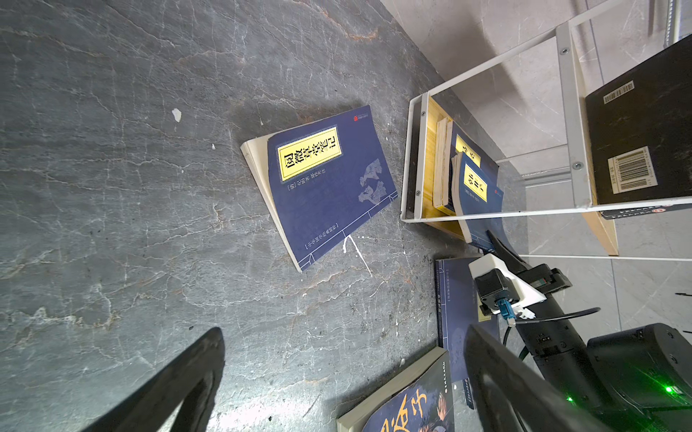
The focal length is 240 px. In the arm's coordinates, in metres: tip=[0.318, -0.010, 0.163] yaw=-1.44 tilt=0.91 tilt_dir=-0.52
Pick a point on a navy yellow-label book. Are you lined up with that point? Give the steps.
Navy yellow-label book: pixel (330, 177)
Spot straight below the gripper: (233, 299)
Offset right in the picture ≈ 0.089 m
Offset up in the picture ≈ 0.119 m
Picture right, in the arm's axes = (cos(yaw), sin(yaw)) = (cos(-1.44), sin(-1.44)) = (0.130, -0.991)
Picture up, in the arm's axes = (-sin(yaw), cos(yaw)) = (0.991, 0.130)
Move = offset right * picture right + offset up * picture up = 0.089 * (0.130, -0.991) + 0.119 * (0.991, 0.130) = (0.129, -0.073) m
New position = tip + move = (0.318, -0.010) + (0.129, -0.073) = (0.447, -0.083) m
Distance to move = sqrt(0.129^2 + (-0.073)^2) = 0.148 m
Lined up (within 0.02 m)? 0.148 >= 0.02, so no
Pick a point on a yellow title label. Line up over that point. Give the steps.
Yellow title label: pixel (304, 153)
Spot straight below the gripper: (233, 299)
Offset right in the picture ≈ 0.048 m
Offset up in the picture ≈ 0.131 m
Picture right, in the arm's axes = (cos(yaw), sin(yaw)) = (cos(-1.44), sin(-1.44)) = (0.130, -0.991)
Picture up, in the arm's axes = (-sin(yaw), cos(yaw)) = (0.991, 0.130)
Move = offset right * picture right + offset up * picture up = 0.048 * (0.130, -0.991) + 0.131 * (0.991, 0.130) = (0.136, -0.031) m
New position = tip + move = (0.318, -0.010) + (0.136, -0.031) = (0.454, -0.041) m
Distance to move = sqrt(0.136^2 + (-0.031)^2) = 0.139 m
Lined up already (within 0.02 m)? 0.139 >= 0.02, so no
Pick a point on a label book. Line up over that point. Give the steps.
Label book: pixel (412, 404)
Spot straight below the gripper: (233, 299)
Offset right in the picture ≈ 0.230 m
Offset up in the picture ≈ -0.140 m
Picture right, in the arm's axes = (cos(yaw), sin(yaw)) = (cos(-1.44), sin(-1.44)) = (0.130, -0.991)
Picture up, in the arm's axes = (-sin(yaw), cos(yaw)) = (0.991, 0.130)
Move = offset right * picture right + offset up * picture up = 0.230 * (0.130, -0.991) + (-0.140) * (0.991, 0.130) = (-0.109, -0.246) m
New position = tip + move = (0.318, -0.010) + (-0.109, -0.246) = (0.209, -0.256) m
Distance to move = sqrt((-0.109)^2 + (-0.246)^2) = 0.269 m
Lined up already (within 0.02 m)? 0.269 >= 0.02, so no
